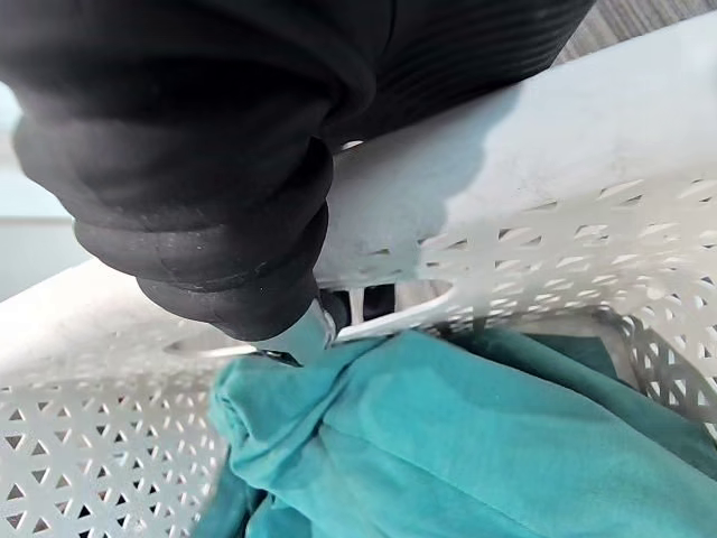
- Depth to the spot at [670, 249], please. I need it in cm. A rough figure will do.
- 12 cm
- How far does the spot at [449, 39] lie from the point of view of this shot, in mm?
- 61 mm
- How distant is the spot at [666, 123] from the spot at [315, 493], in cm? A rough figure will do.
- 19 cm
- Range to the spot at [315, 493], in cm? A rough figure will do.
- 17 cm
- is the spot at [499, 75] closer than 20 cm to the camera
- yep
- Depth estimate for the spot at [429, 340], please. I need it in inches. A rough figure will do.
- 7 in
